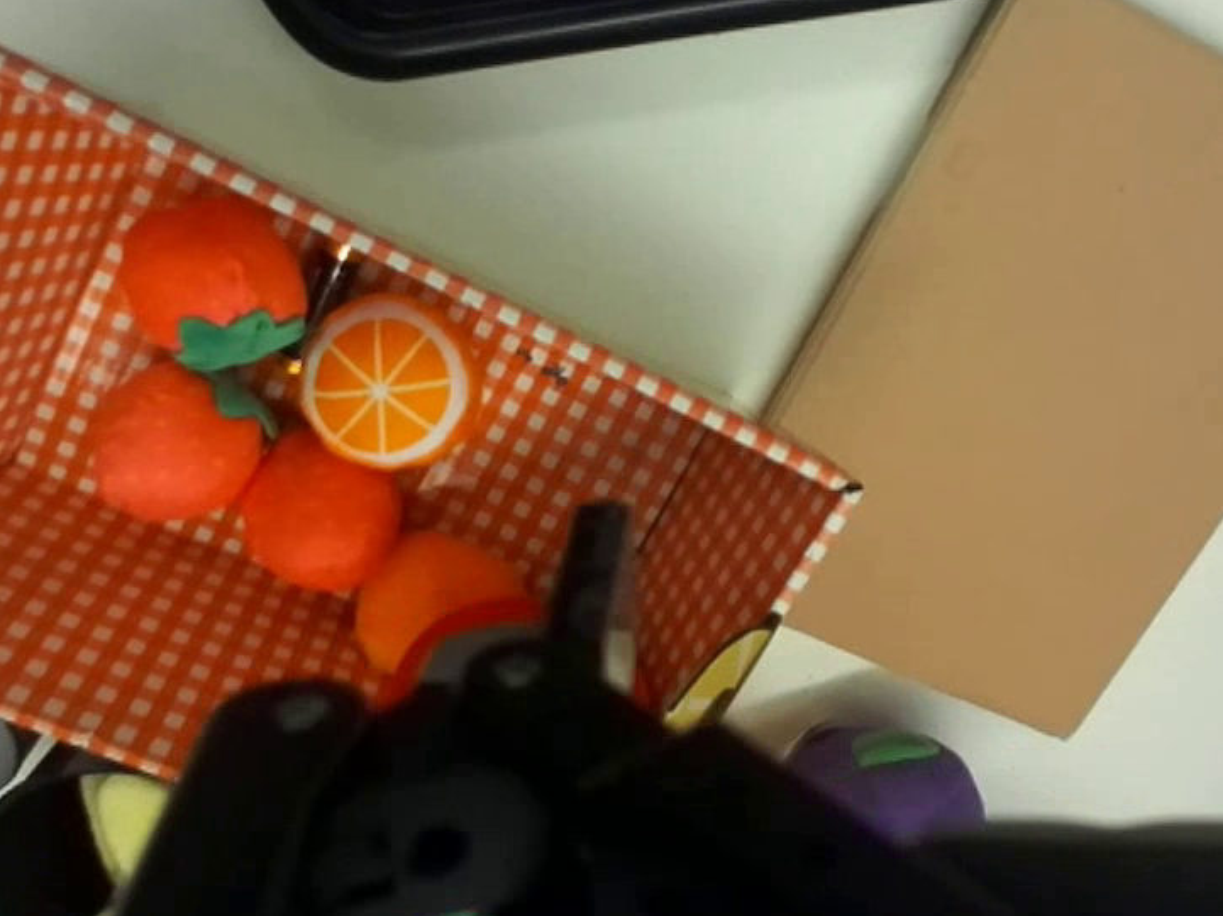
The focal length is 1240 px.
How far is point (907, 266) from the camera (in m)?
0.426
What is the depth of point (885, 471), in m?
0.450
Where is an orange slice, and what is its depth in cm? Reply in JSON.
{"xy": [388, 373], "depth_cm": 38.5}
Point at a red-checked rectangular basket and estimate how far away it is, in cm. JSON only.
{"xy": [87, 618], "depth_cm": 38.8}
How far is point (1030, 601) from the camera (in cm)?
47.4
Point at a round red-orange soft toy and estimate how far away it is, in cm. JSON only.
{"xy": [320, 505], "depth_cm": 39.5}
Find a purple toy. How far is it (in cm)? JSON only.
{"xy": [886, 771], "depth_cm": 45.6}
